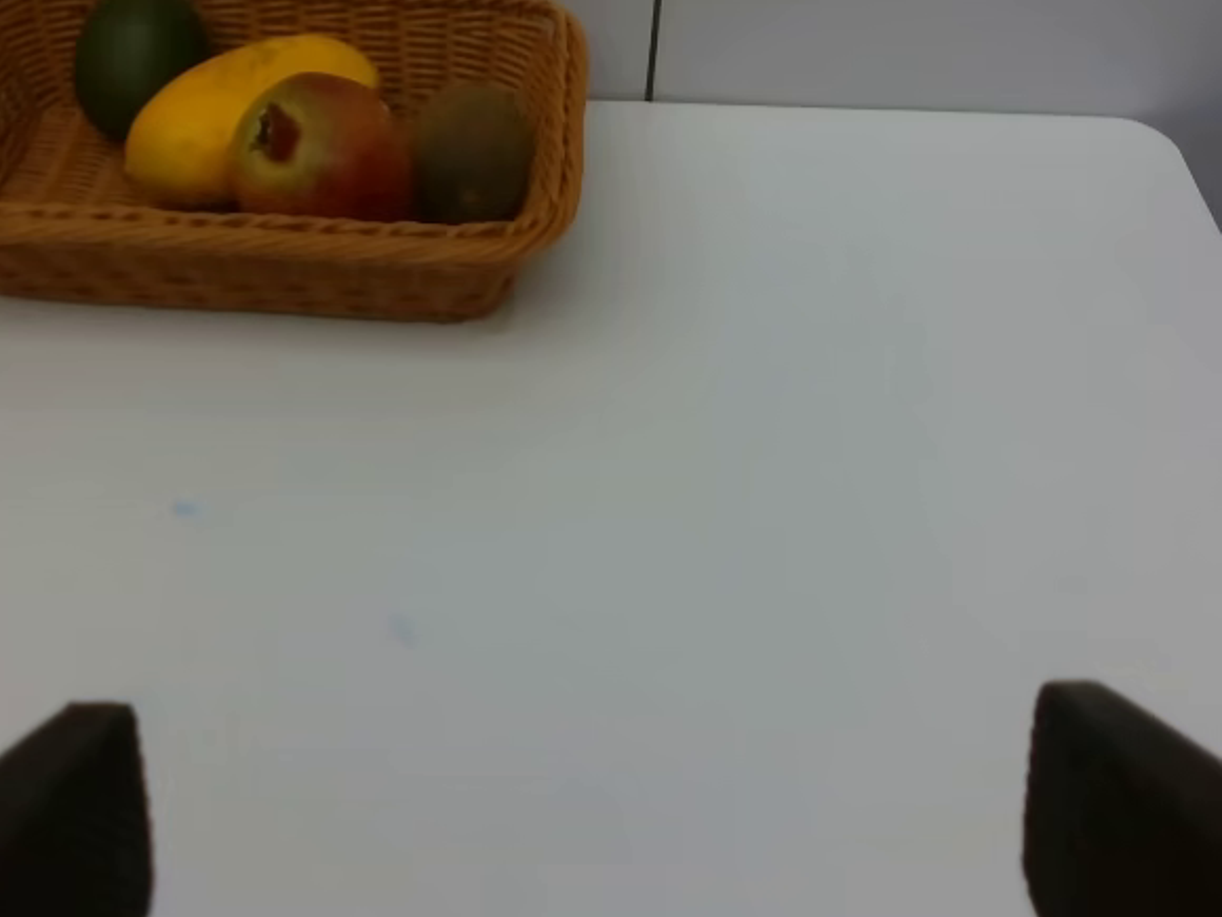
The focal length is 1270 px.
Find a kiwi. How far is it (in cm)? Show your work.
Location: (470, 135)
Endpoints: (414, 153), (534, 153)
Size in pixels = 534 - 414 = 120 px
True size: about 5.3 cm
Distance from the camera = focal length * true size / size in pixels = 1270 * 5.3 / 120 = 56.1 cm
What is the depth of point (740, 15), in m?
0.642
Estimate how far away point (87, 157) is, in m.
0.629
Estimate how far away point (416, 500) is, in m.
0.489
